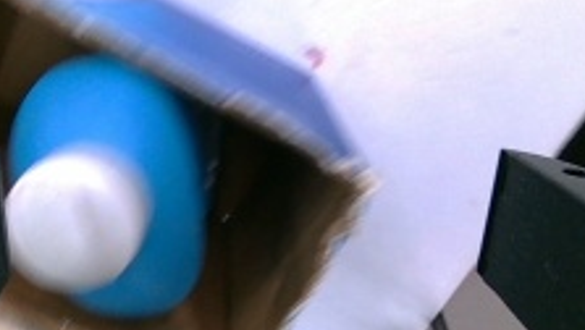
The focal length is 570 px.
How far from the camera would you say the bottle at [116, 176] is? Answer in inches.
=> 4.9 inches
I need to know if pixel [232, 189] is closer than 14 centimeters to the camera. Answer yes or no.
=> no
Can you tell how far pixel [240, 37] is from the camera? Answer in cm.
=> 29.8 centimeters
